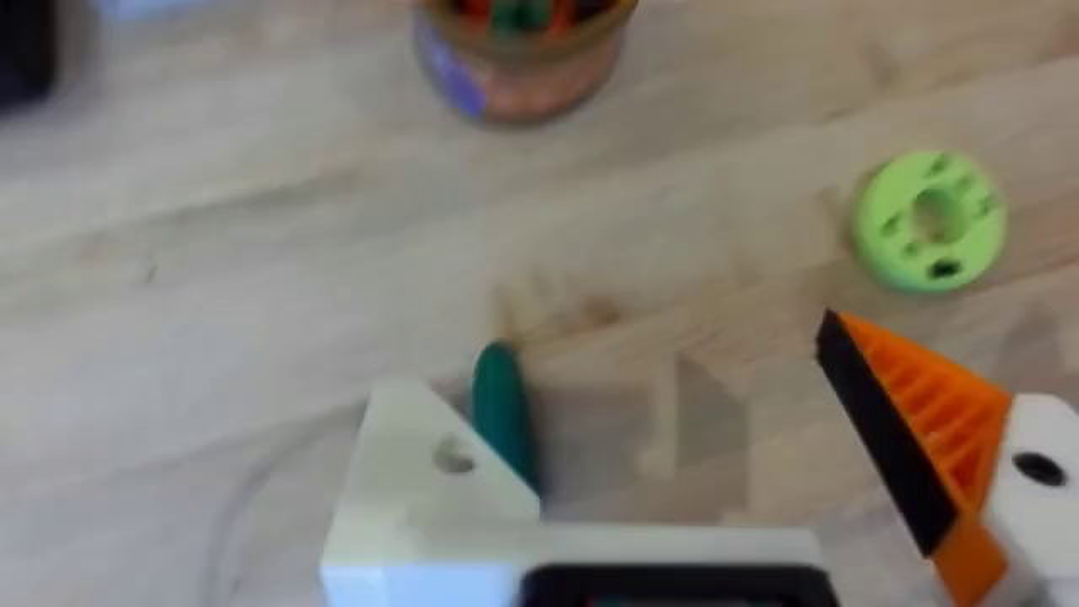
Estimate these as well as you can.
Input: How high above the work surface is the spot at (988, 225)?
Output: 1.9 cm
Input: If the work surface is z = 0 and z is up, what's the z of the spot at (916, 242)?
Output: 1.9 cm
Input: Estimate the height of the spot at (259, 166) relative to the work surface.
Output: 0.0 cm
